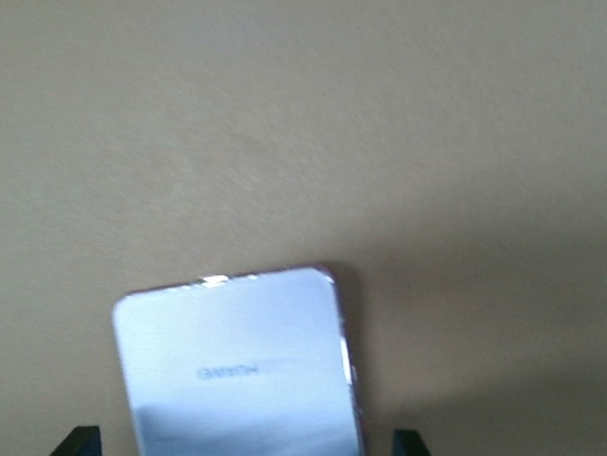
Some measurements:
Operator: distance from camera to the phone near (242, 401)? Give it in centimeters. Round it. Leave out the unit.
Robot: 16
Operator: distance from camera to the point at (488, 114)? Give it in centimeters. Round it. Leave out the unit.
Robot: 16
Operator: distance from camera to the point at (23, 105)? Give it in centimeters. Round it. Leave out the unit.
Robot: 18
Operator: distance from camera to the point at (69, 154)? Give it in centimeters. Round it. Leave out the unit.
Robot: 18
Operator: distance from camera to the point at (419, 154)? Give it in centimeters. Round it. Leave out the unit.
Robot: 17
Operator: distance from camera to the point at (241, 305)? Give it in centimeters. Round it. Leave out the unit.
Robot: 16
